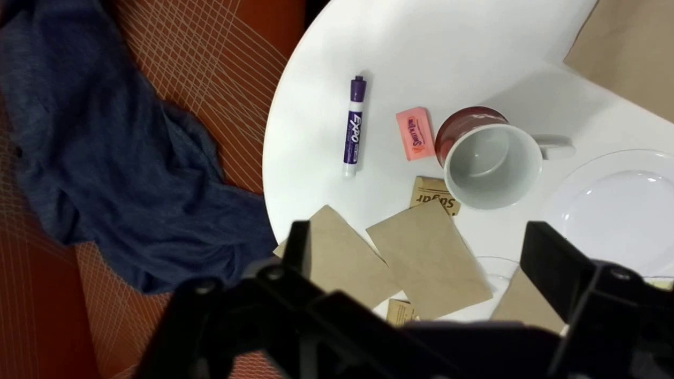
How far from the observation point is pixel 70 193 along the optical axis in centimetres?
75.3

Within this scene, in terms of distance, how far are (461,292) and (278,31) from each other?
0.533 meters

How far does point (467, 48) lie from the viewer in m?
0.426

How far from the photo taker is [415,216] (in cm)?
50.8

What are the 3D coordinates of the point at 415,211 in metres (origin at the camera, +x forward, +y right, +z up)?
(0.505, 0.101, -0.028)

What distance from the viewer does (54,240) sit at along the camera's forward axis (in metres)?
0.834

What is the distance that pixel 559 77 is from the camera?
1.401 feet

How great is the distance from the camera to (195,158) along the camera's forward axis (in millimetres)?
771

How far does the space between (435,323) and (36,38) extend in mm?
802

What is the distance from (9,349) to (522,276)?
0.946 m

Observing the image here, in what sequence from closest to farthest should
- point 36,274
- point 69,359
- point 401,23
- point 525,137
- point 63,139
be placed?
1. point 525,137
2. point 401,23
3. point 63,139
4. point 36,274
5. point 69,359

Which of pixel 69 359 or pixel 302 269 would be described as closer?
pixel 302 269

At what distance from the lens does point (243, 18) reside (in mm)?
697

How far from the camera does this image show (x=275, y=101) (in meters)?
0.469

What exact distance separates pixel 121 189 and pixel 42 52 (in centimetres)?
26.0

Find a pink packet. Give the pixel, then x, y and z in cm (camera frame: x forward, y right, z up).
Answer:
(415, 133), at (46.1, 9.2, 6.6)

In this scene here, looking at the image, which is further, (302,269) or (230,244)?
(230,244)

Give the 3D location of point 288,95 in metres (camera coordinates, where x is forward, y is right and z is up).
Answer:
(0.465, -0.058, 0.111)
